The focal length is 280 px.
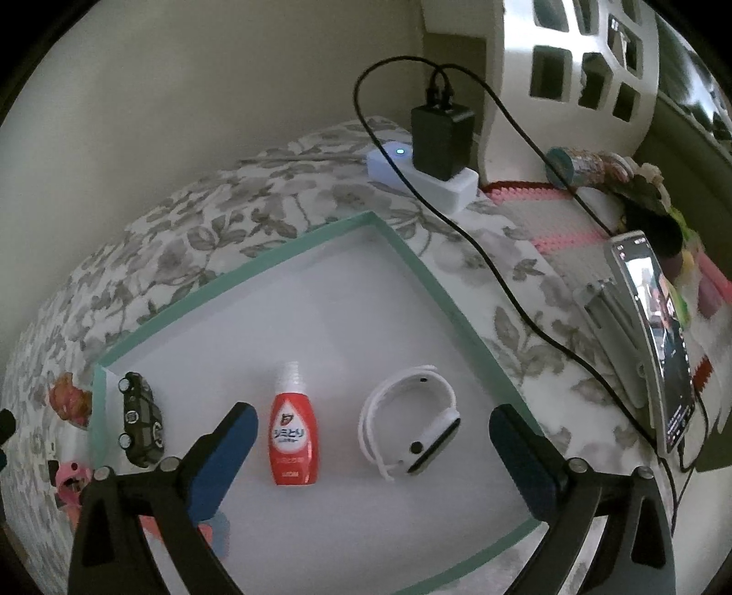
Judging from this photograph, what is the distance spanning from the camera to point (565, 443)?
0.13 metres

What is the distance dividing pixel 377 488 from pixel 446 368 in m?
0.08

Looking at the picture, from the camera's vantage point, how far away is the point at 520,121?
0.701ft

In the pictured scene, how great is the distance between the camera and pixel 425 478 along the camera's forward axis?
137 mm

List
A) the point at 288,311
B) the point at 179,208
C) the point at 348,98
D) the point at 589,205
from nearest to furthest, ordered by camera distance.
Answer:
the point at 288,311, the point at 589,205, the point at 179,208, the point at 348,98

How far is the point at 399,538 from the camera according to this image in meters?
0.12

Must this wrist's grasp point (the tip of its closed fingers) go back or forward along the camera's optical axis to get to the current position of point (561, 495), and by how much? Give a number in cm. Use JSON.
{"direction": "back", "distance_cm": 7.6}

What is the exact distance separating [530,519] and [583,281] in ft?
0.67

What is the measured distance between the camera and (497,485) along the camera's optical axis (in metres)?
0.13

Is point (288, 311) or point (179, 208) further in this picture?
point (179, 208)

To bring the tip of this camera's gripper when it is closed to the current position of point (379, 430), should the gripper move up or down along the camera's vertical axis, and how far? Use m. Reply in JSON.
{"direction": "down", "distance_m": 0.025}

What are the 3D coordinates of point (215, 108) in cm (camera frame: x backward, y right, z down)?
(-31.1, -25.6, -35.3)

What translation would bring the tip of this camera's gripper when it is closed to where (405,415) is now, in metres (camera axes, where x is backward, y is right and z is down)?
(-0.027, 0.019, 0.017)

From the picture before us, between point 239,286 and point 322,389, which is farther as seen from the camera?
point 239,286

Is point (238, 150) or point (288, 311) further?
point (238, 150)

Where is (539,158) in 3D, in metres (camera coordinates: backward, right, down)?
(-0.261, 0.211, -0.205)

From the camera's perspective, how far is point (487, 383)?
155 mm

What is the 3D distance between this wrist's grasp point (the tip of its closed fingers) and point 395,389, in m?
0.03

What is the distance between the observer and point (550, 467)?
0.06 meters

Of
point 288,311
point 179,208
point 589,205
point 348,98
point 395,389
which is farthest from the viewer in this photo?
point 348,98

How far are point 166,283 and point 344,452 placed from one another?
0.25 metres

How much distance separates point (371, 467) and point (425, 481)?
3.1 centimetres

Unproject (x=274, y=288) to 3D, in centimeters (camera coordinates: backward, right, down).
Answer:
(-21.4, -7.6, -2.7)

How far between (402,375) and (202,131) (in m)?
0.50

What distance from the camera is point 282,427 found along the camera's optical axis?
0.14m

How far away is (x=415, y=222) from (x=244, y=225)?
0.18 metres

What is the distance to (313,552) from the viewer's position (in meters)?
0.12
